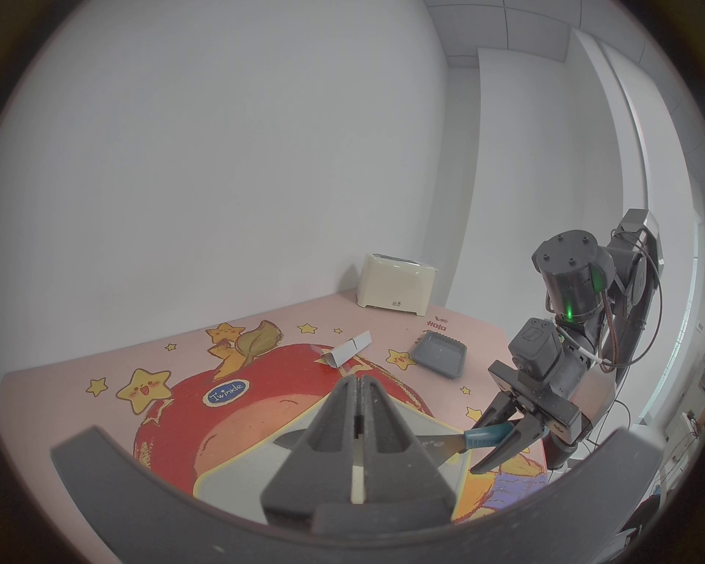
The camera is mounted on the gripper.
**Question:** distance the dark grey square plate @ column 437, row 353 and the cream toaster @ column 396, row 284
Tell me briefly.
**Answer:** My estimate is 244 mm.

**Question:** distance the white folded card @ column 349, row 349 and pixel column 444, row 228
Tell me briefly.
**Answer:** My estimate is 1417 mm.

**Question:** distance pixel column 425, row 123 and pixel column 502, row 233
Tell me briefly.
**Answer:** My estimate is 869 mm.

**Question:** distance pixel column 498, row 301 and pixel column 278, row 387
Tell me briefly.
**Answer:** My estimate is 1457 mm.

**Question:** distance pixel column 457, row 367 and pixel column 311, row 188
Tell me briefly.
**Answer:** My estimate is 523 mm.

